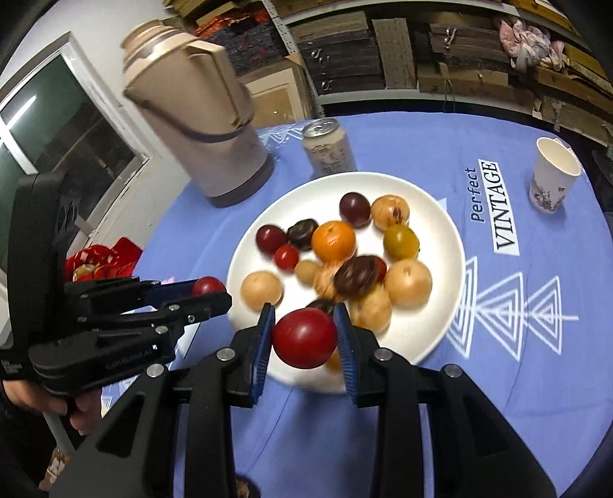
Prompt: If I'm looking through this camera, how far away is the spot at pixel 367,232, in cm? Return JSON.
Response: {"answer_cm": 26.8}

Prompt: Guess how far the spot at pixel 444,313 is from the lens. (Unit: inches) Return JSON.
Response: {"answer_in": 6.6}

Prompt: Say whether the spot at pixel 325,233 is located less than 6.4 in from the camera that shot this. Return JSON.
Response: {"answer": false}

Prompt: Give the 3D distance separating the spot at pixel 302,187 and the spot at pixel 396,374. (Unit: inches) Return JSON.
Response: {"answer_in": 11.0}

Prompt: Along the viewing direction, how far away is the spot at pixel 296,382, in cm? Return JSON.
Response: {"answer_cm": 17.5}

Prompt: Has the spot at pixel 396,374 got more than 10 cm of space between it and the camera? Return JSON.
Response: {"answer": false}

